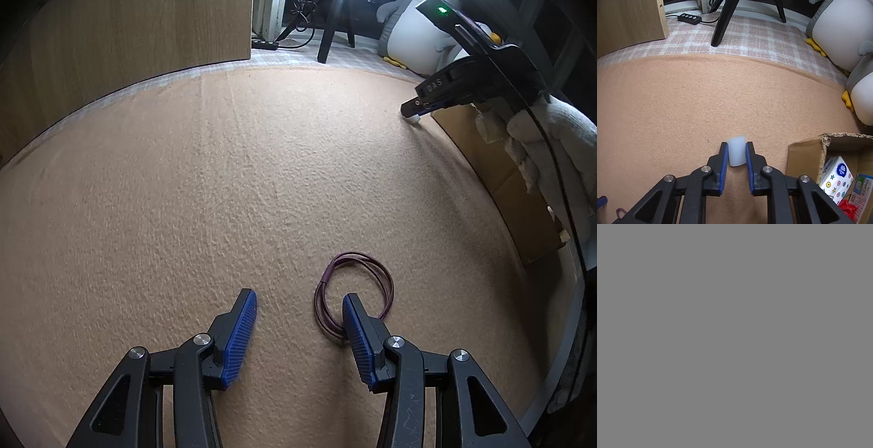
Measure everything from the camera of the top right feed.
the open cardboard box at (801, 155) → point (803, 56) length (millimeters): 181
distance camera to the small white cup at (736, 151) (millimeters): 118
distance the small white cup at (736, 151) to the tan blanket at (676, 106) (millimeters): 92
